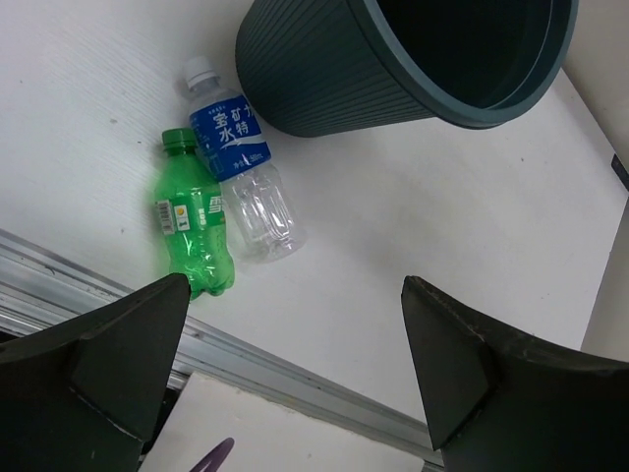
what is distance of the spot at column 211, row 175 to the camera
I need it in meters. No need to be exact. Roughly 0.37 meters.
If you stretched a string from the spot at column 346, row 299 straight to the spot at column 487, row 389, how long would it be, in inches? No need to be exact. About 17 inches apart.
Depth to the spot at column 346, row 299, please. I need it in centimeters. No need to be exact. About 51 centimeters.
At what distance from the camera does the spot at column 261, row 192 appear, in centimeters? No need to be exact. I'd say 38 centimeters.
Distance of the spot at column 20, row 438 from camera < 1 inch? No.
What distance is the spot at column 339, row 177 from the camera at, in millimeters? 491 millimeters.
